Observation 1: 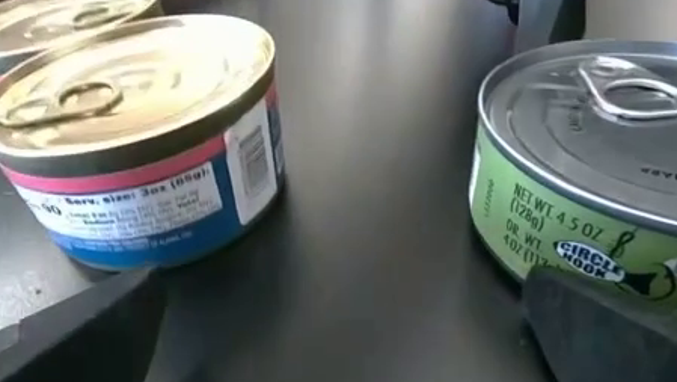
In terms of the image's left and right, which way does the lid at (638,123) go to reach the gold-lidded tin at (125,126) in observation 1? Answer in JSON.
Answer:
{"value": "left"}
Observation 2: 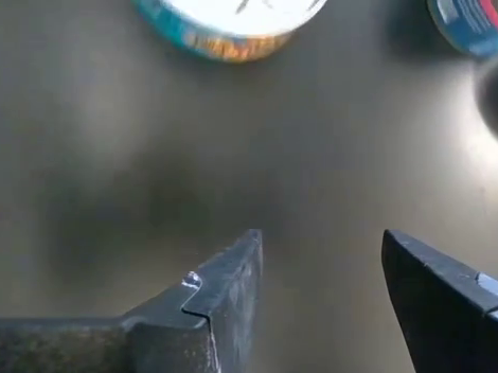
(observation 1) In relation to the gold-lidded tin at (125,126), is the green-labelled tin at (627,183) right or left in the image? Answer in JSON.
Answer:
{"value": "right"}
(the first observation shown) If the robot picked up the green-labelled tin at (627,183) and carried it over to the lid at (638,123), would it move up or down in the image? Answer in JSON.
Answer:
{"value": "up"}
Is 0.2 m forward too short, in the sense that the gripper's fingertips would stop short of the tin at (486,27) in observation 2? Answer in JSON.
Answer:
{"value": false}
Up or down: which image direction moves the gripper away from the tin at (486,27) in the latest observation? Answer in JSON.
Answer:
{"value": "down"}
